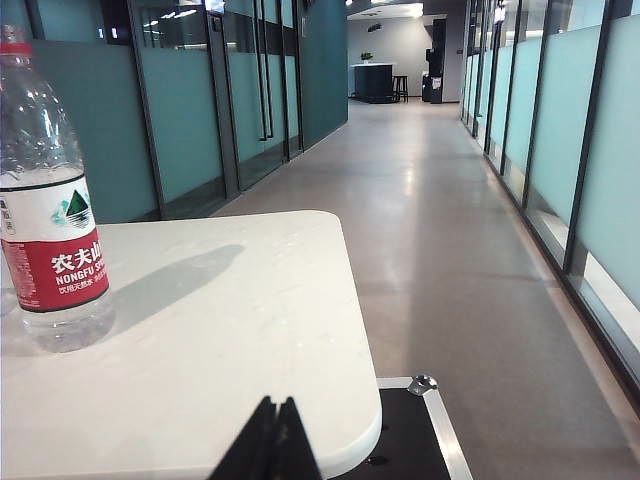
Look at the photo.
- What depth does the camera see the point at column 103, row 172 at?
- 231.7 cm
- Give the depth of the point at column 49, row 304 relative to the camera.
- 32.1 cm
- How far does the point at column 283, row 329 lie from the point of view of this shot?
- 35.9 cm
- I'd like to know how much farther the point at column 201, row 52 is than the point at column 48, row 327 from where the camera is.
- 292.9 cm
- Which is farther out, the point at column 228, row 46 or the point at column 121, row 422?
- The point at column 228, row 46
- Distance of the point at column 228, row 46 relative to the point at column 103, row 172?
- 181.2 cm
